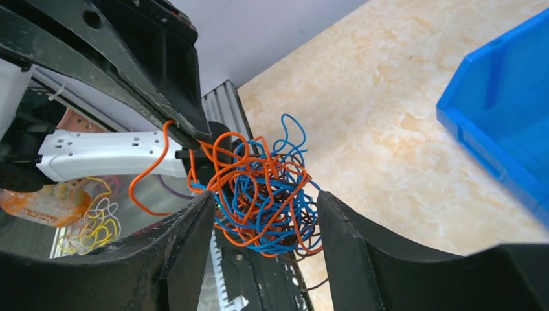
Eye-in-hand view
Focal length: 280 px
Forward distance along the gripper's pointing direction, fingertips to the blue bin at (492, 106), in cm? about 20.7 centimetres
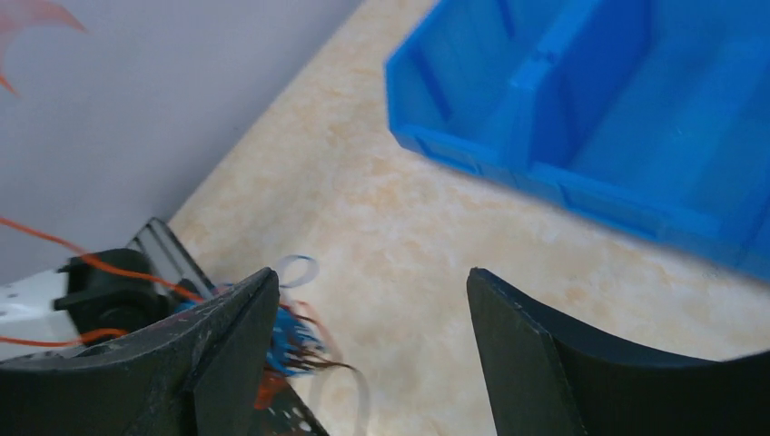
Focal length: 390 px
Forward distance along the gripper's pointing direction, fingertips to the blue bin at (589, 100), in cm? about 21.2 centimetres
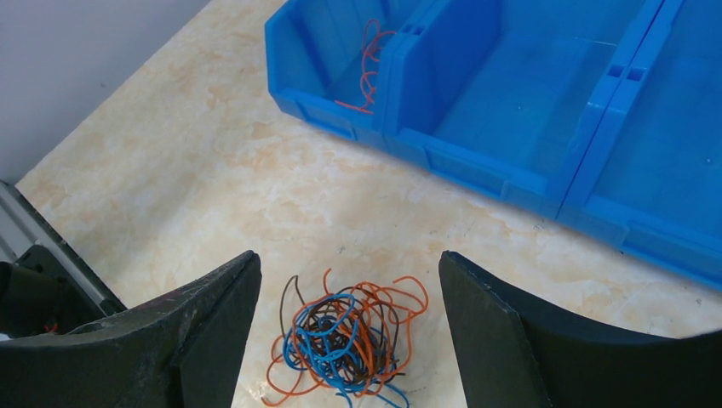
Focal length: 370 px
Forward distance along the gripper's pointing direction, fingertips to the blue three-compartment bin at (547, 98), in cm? about 23.2 centimetres
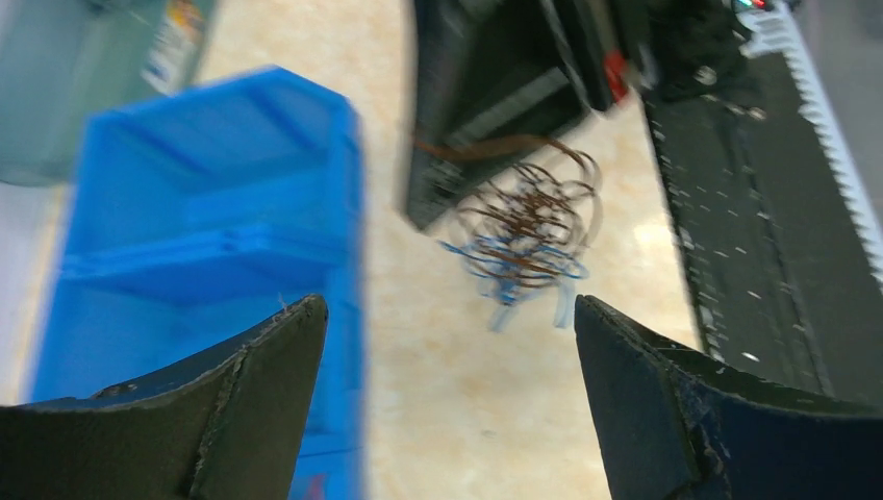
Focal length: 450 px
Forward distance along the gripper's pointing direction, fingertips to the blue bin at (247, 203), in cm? about 26.4 centimetres
